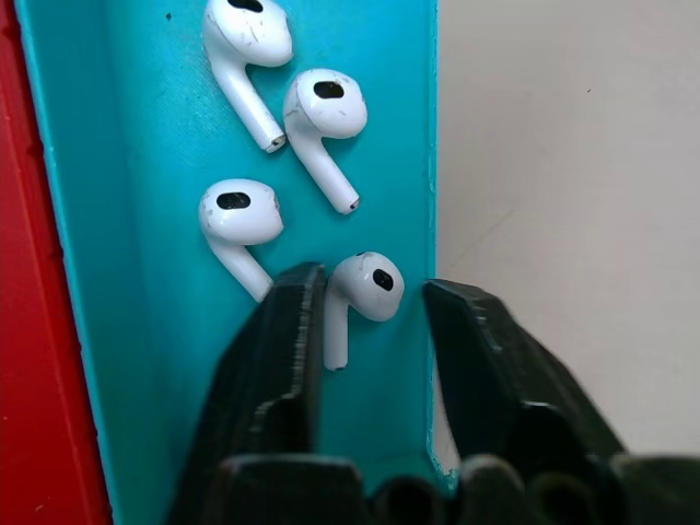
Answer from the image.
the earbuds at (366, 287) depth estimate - 9.7 centimeters
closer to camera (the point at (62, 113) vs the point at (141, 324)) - the point at (62, 113)
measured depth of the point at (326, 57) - 9.6 centimeters
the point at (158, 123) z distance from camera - 9.1 centimeters
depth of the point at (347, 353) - 10.6 centimeters
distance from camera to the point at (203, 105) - 9.2 centimeters
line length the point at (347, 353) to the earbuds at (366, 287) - 2.0 centimeters
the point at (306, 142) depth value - 9.3 centimeters
